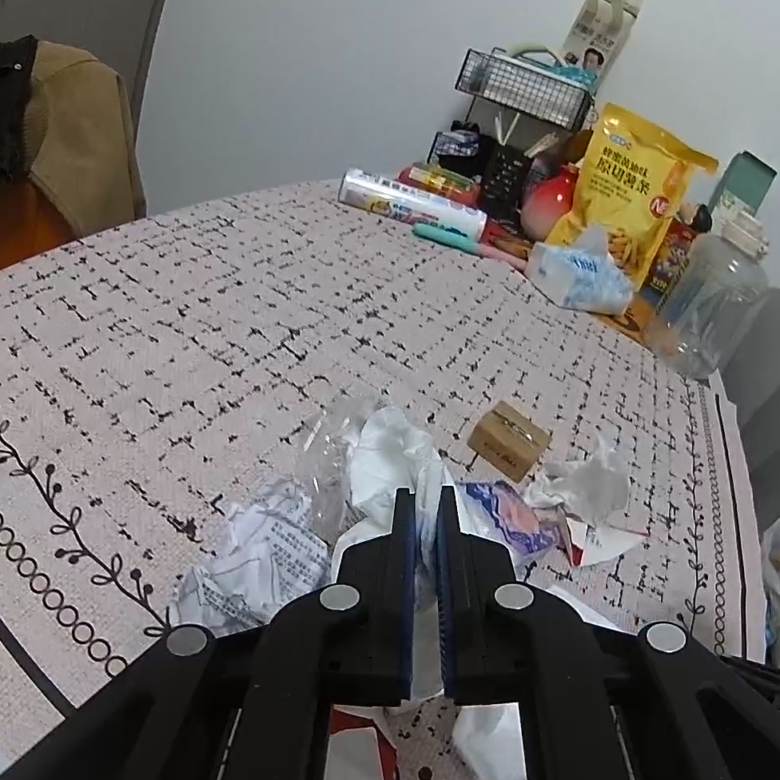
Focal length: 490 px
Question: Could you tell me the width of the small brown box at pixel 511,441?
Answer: Roughly 4.6 cm.

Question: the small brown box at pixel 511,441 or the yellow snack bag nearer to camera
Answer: The closer one is the small brown box.

